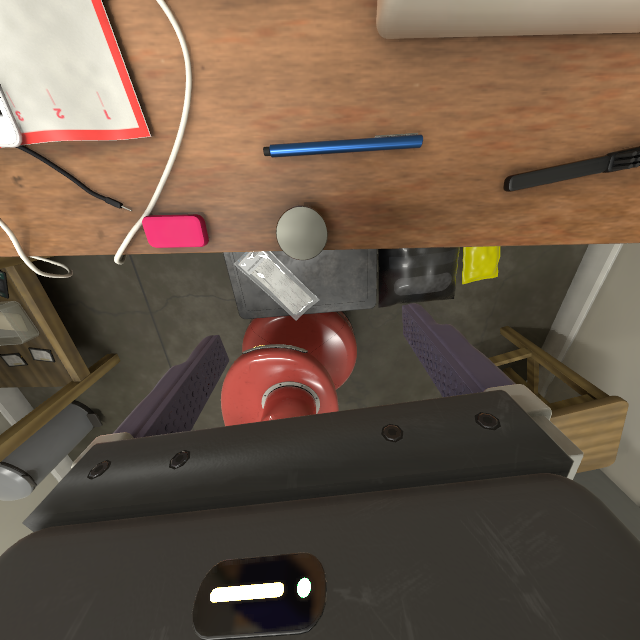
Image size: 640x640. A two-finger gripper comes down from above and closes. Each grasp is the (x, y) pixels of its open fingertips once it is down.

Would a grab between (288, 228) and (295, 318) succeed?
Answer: No

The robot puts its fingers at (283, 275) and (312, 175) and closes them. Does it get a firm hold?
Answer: Yes

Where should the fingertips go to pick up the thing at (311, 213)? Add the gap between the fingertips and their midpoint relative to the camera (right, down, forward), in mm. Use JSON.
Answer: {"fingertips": [[267, 213], [336, 248]], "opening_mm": 66, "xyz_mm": [-15, -77, 216]}

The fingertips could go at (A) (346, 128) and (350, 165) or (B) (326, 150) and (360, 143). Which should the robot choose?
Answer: A

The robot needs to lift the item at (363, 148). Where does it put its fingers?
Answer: [[342, 166], [343, 125]]

